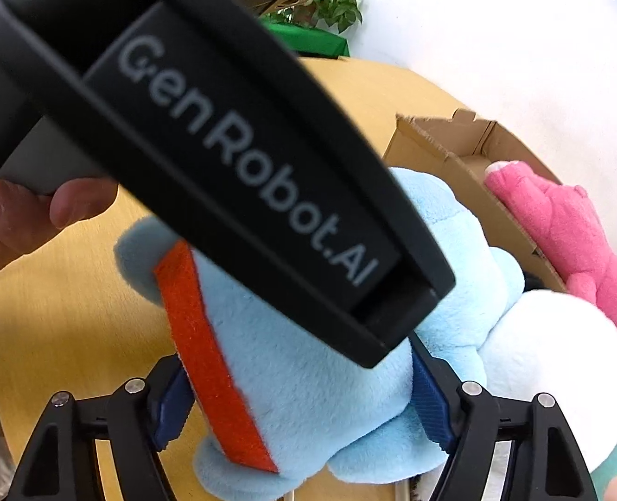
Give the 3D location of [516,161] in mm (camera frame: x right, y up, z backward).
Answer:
(355, 152, -374)

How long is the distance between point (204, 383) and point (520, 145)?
583 millimetres

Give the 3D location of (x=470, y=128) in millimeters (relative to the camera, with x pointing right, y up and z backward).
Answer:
(251, 188, -359)

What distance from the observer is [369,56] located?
40.19 inches

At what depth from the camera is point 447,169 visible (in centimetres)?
23.0

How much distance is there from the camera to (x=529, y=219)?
0.319 meters

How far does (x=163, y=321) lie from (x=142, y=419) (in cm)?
11.2

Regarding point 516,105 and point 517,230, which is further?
point 516,105

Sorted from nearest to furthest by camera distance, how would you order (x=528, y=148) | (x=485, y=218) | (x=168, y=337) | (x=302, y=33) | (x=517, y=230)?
(x=168, y=337) → (x=517, y=230) → (x=485, y=218) → (x=528, y=148) → (x=302, y=33)

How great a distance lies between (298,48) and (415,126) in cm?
101.1

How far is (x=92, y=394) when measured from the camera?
0.389 feet

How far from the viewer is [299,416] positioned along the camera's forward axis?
7.6 centimetres

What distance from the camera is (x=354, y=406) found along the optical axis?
79mm

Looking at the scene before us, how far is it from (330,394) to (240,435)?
33 millimetres

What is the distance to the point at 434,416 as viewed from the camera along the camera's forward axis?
73 millimetres

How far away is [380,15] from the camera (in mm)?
874

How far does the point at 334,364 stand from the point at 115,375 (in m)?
0.142

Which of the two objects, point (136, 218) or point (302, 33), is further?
point (302, 33)

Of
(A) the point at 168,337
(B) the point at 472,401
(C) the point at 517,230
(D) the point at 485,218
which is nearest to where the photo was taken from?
(B) the point at 472,401

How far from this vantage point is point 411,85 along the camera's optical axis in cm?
70.8

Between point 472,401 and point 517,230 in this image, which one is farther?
point 517,230

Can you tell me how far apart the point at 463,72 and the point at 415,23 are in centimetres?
28.3

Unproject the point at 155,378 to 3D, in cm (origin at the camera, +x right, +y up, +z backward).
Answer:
(-5.0, -4.2, -7.6)
